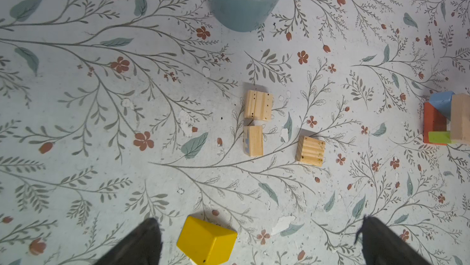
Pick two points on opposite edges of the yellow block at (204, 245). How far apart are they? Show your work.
Real size ~ 5.6 cm
Edges: (179, 236), (230, 254)
Size in the image = sqrt((230 - 179)**2 + (254 - 236)**2) = 54 px
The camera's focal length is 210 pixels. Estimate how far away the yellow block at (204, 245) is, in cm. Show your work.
Distance = focal length * real size / size in the image = 210 * 5.6 / 54 = 21.8 cm
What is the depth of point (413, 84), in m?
0.34
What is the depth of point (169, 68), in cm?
23.4
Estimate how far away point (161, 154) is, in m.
0.22
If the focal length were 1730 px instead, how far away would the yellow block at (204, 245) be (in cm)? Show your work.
Distance = focal length * real size / size in the image = 1730 * 5.6 / 54 = 179.4 cm
